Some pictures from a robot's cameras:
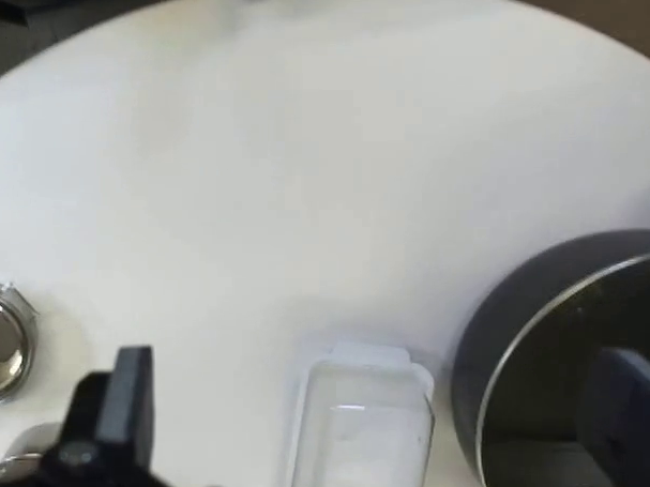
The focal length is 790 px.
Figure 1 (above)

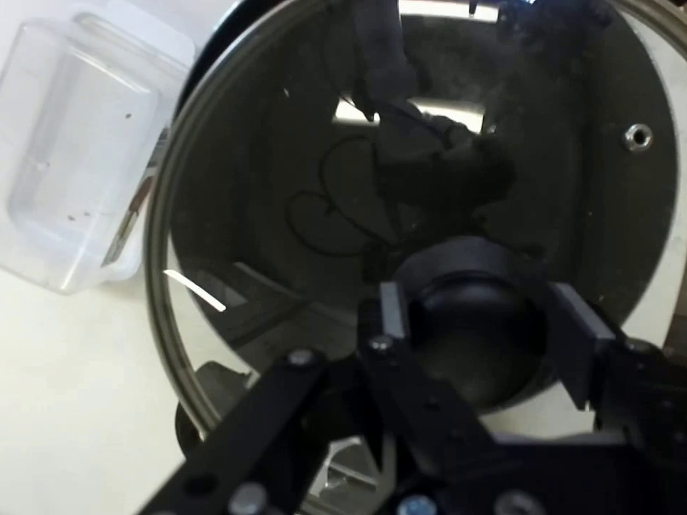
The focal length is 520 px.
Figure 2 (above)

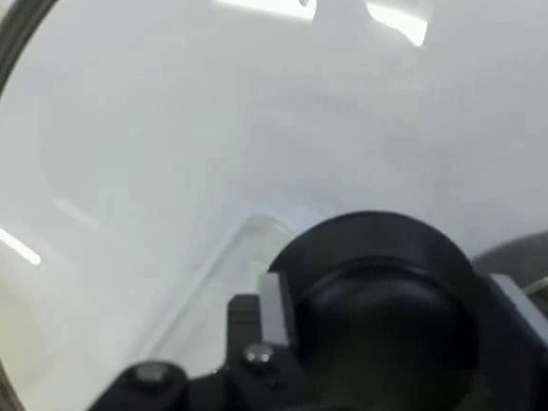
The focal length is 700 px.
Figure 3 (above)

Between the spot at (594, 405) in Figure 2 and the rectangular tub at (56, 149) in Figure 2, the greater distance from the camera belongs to the rectangular tub at (56, 149) in Figure 2.
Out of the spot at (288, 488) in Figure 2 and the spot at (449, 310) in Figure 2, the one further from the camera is the spot at (449, 310) in Figure 2.
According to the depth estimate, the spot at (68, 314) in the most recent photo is 45cm from the camera.
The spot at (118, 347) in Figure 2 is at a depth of 42cm.
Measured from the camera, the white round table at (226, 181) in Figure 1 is 59cm away.
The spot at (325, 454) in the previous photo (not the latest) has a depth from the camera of 12cm.
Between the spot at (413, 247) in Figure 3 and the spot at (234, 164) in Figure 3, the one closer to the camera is the spot at (413, 247) in Figure 3.
